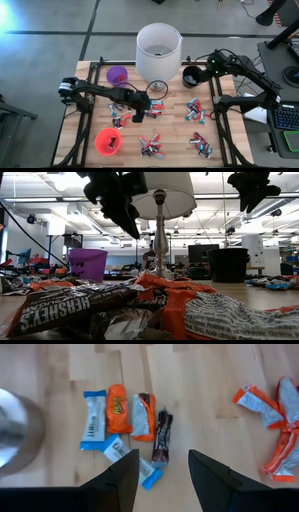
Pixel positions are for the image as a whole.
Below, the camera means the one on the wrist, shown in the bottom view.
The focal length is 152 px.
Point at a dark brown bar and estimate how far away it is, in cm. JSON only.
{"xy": [162, 437], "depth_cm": 20.8}
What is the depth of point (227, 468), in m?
0.075
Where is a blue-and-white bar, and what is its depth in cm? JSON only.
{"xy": [145, 470], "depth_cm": 20.4}
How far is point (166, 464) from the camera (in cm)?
20.1
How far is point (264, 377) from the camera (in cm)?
23.7
